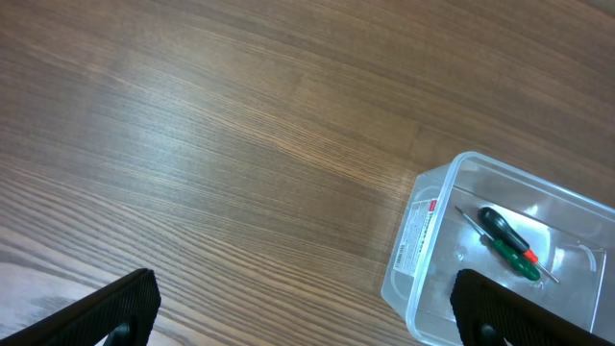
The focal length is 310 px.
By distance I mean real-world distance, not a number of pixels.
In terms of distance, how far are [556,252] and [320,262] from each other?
321mm

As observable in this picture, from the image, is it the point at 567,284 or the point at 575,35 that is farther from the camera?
the point at 575,35

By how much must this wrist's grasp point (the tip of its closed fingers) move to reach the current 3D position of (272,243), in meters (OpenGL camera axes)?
(-0.040, -0.046, -0.265)

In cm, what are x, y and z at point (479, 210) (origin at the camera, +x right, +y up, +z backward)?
(22.0, -4.6, -40.0)

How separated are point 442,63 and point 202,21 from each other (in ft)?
1.039

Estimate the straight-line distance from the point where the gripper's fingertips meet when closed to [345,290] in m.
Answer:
0.294

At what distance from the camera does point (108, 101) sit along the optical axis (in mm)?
353

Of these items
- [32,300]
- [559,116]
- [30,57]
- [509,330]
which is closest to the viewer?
[509,330]

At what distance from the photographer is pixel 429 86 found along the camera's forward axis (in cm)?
41.3

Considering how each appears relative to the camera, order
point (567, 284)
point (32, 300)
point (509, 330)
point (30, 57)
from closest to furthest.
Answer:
point (509, 330) < point (32, 300) < point (30, 57) < point (567, 284)

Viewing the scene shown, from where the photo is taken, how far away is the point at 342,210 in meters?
0.377

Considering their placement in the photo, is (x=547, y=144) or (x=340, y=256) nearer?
(x=340, y=256)

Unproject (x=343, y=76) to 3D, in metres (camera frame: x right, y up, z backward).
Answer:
(0.045, 0.125, -0.398)

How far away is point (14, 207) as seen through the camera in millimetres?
327

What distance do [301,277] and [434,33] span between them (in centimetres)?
36.7

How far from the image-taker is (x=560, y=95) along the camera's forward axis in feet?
1.449

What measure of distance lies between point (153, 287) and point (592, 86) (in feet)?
1.989

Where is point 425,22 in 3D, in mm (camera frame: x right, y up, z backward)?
(160, 208, -424)

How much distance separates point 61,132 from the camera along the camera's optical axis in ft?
1.122

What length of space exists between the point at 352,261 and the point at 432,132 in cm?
19.7

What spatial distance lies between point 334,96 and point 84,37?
11.89 inches

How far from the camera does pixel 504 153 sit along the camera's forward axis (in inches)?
16.46

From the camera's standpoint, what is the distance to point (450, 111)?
413mm

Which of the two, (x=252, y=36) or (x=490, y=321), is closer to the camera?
(x=490, y=321)

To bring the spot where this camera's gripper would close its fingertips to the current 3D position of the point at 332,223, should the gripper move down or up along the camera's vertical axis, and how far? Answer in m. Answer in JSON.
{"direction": "down", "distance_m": 0.025}

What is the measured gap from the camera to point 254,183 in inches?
14.40

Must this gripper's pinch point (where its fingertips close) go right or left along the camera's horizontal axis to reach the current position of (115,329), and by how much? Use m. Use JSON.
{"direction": "left", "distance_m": 0.046}
